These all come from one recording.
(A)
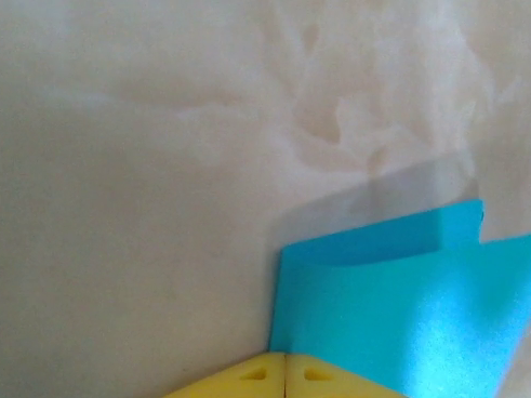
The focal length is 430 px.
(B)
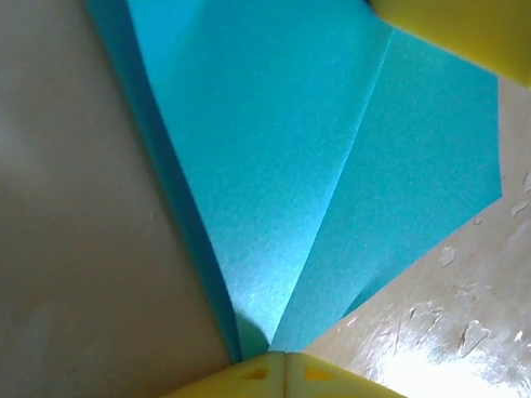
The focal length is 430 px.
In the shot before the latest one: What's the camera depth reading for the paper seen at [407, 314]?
Roughly 4.7 inches.
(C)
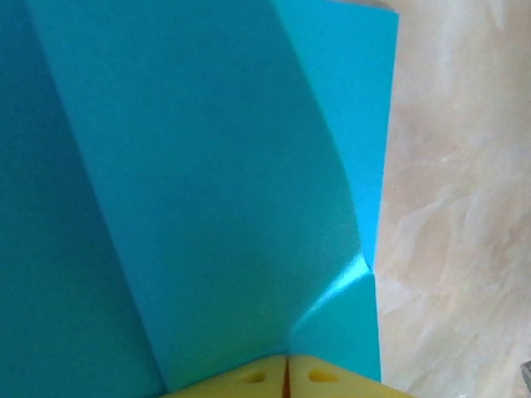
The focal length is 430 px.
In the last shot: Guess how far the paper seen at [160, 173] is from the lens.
Somewhere near 2.5 inches.
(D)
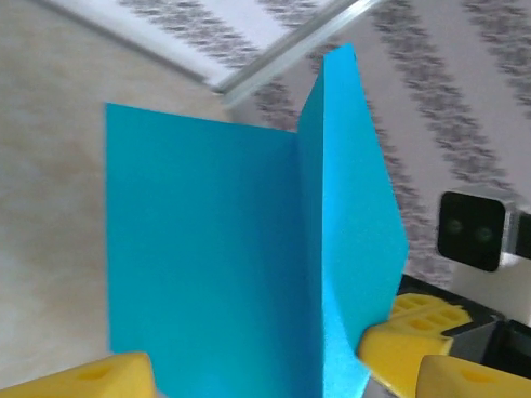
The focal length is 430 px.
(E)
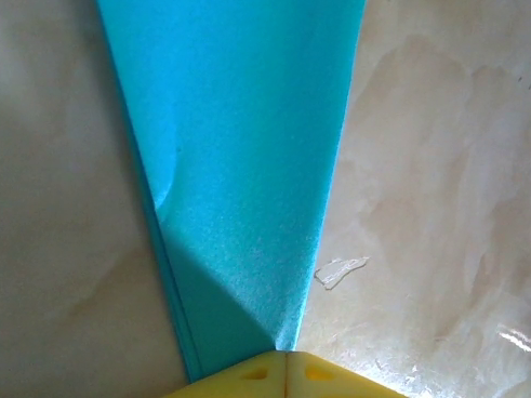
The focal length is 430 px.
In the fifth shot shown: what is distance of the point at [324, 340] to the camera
Somewhere near 3.9 inches.
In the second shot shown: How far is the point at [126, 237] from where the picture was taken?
It's about 2.6 inches away.
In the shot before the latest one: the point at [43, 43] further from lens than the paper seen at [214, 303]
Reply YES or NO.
YES.
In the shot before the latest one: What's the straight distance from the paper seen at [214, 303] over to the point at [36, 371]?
About 8.4 inches, straight-line.
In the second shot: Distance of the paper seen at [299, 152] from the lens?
It's about 3.2 inches away.
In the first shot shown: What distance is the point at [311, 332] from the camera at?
3.7 inches, roughly.
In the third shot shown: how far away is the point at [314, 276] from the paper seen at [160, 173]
About 1.7 inches apart.
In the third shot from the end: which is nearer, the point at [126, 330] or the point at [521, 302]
The point at [126, 330], it seems.
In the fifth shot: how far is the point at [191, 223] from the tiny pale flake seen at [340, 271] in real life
Approximately 1.7 inches.
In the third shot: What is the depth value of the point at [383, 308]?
Around 4.4 inches.
